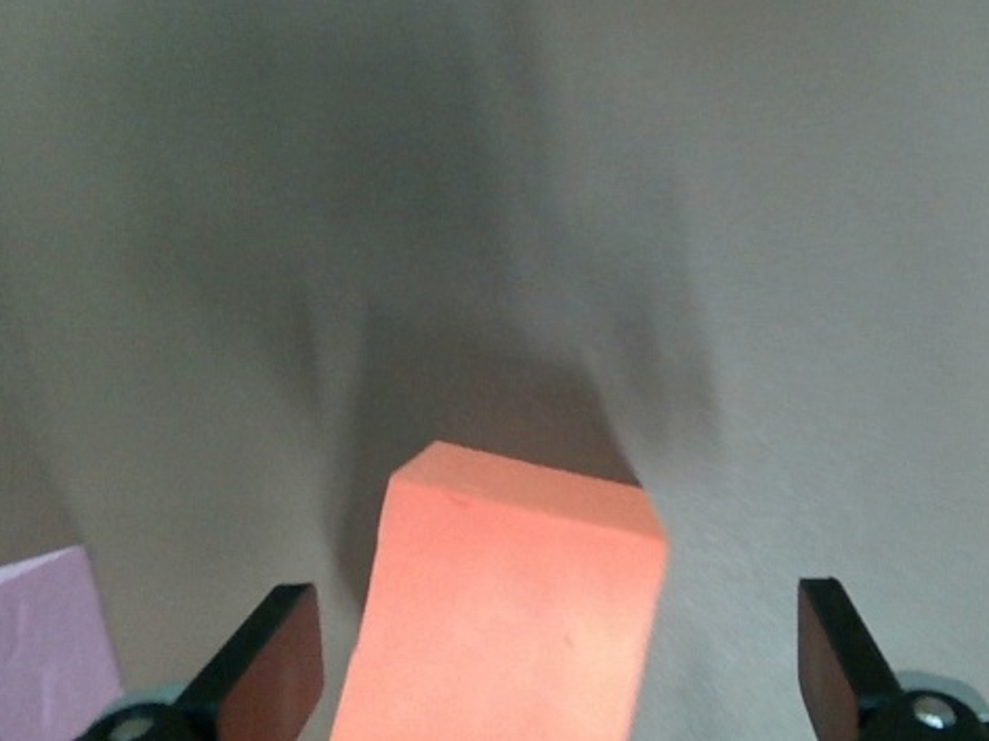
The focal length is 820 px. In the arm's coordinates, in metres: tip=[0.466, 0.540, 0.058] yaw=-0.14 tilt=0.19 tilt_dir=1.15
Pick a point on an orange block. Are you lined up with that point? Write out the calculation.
Orange block: at (494, 674)
Where the gripper would land: (559, 590)
Gap right in the picture ~ -0.013 m
Gap up in the picture ~ -0.015 m
Picture right, in the arm's axes = (cos(yaw), sin(yaw)) = (cos(-0.14), sin(-0.14)) = (0.990, -0.140)
Picture up, in the arm's axes = (-sin(yaw), cos(yaw)) = (0.140, 0.990)
Move = gap right * picture right + gap up * picture up = -0.013 * (0.990, -0.140) + (-0.015) * (0.140, 0.990) = (-0.015, -0.013) m
Target = tip + move = (0.466, 0.540) + (-0.015, -0.013) = (0.451, 0.527) m
Length of the move = sqrt((-0.015)**2 + (-0.013)**2) = 0.01985 m
Lined up (within 0.02 m)? 0.01985 < 0.02, so yes
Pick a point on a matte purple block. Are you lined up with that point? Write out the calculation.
Matte purple block: at (28, 668)
Where the gripper would land: (559, 590)
Gap right in the picture ~ -0.124 m
Gap up in the picture ~ -0.024 m
Picture right, in the arm's axes = (cos(yaw), sin(yaw)) = (cos(-0.14), sin(-0.14)) = (0.990, -0.140)
Picture up, in the arm's axes = (-sin(yaw), cos(yaw)) = (0.140, 0.990)
Move = gap right * picture right + gap up * picture up = -0.124 * (0.990, -0.140) + (-0.024) * (0.140, 0.990) = (-0.126, -0.006) m
Target = tip + move = (0.466, 0.540) + (-0.126, -0.006) = (0.340, 0.534) m
Length of the move = sqrt((-0.126)**2 + (-0.006)**2) = 0.126 m
Lined up (within 0.02 m)? 0.126 >= 0.02, so no
